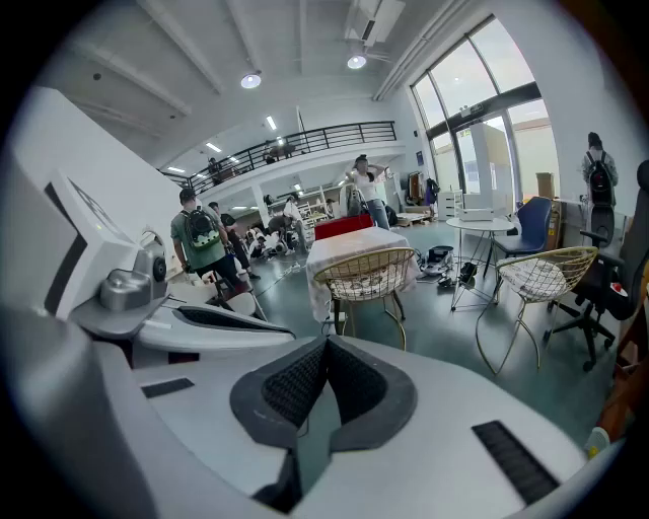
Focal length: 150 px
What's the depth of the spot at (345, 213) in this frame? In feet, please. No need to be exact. Seen from the camera, the spot at (345, 213) lies at a depth of 6 ft.
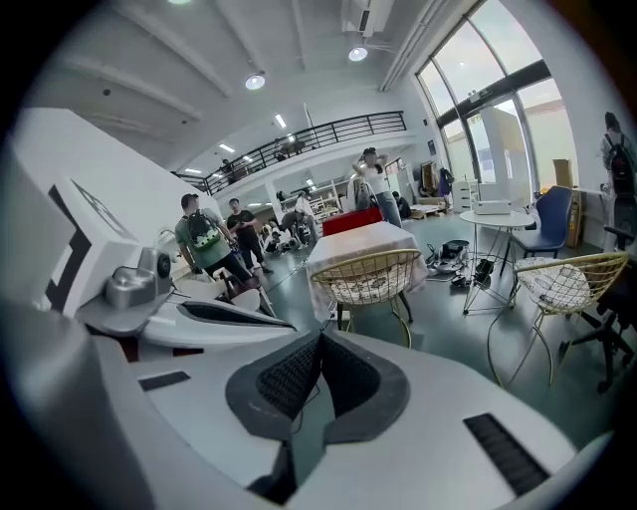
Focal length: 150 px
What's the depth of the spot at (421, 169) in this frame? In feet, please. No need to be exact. Seen from the camera, the spot at (421, 169) lies at a depth of 13 ft.
